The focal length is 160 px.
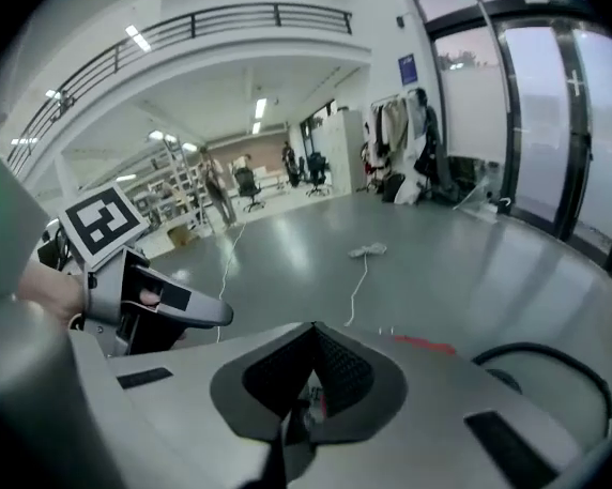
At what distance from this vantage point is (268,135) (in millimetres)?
5601

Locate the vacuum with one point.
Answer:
(426,345)

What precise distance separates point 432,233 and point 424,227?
0.443ft

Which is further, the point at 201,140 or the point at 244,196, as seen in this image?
the point at 201,140

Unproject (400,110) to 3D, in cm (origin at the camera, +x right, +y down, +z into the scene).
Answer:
(115.9, -166.9, 148.4)

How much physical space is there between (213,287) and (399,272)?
4.521ft

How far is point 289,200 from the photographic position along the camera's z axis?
165.59 inches

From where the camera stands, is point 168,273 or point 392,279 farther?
point 168,273

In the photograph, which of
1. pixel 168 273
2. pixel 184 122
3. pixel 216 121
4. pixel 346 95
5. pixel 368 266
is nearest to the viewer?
pixel 368 266

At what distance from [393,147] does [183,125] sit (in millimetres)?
5072

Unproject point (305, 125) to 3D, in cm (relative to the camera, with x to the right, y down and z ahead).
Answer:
(-5.6, -436.4, 517.9)

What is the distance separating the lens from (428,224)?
4.508 ft

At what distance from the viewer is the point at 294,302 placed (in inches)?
36.86

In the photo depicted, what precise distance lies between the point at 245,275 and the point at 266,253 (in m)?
0.318

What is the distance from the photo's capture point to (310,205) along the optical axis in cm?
248.7

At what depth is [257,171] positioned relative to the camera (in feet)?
14.936

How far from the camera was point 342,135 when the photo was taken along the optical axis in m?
2.723

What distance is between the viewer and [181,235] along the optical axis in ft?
7.156
